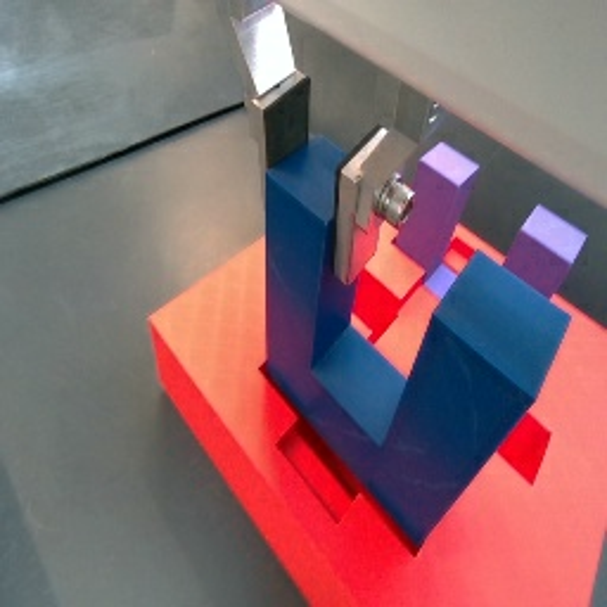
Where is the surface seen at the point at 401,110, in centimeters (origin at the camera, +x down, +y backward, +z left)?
(-4.3, -10.8, -3.1)

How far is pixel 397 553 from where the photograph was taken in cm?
16.3

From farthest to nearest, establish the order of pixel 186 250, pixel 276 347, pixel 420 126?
pixel 186 250 > pixel 276 347 > pixel 420 126

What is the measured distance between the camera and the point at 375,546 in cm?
16.4

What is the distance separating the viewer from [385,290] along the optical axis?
258 mm

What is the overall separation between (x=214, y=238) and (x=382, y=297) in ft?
0.541

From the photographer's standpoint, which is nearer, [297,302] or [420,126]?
[420,126]

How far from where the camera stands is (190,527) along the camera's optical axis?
209mm

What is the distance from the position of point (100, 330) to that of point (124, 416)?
0.062 meters

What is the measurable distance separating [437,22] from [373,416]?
12.4 centimetres

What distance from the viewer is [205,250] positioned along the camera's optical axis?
0.333 metres

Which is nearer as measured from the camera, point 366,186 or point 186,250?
point 366,186

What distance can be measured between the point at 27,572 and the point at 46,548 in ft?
0.033

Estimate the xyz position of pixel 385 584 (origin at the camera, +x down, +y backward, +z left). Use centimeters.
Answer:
(9.0, -15.6, -3.8)

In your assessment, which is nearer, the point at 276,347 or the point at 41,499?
the point at 276,347

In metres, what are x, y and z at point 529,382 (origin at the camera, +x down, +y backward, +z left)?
(0.016, -0.099, -0.063)

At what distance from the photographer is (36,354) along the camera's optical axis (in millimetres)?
256

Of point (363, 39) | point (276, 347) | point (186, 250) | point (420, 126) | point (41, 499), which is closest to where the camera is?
point (363, 39)

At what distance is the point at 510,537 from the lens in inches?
6.81

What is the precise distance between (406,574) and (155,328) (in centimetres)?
16.1

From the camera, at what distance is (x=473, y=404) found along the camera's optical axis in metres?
0.111

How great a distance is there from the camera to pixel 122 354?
26.5 cm

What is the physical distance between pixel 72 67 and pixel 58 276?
181 millimetres
